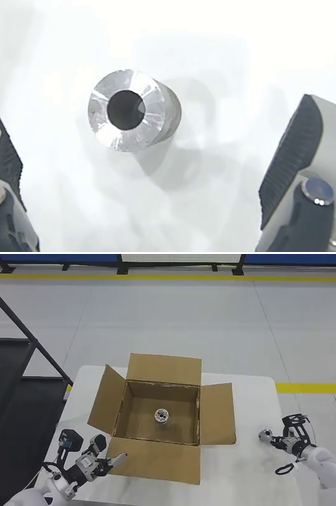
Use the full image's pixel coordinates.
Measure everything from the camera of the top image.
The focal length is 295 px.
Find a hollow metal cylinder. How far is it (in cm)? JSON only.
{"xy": [134, 118], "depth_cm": 14.0}
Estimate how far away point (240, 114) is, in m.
0.165
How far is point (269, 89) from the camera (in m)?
0.162
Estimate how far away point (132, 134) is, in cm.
13.0
